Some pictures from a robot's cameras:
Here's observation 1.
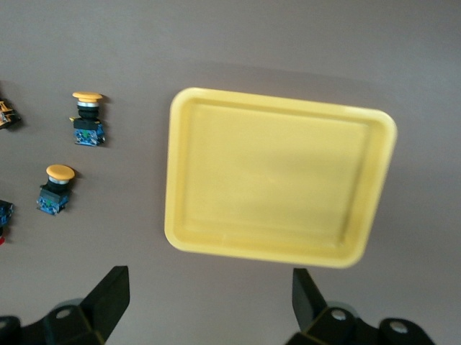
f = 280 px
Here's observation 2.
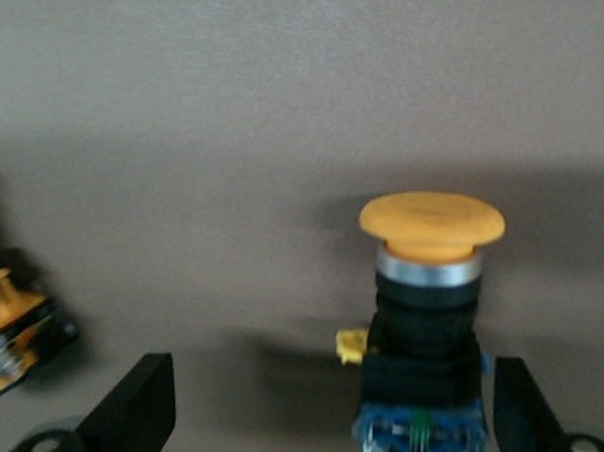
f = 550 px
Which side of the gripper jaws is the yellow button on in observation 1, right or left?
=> Left
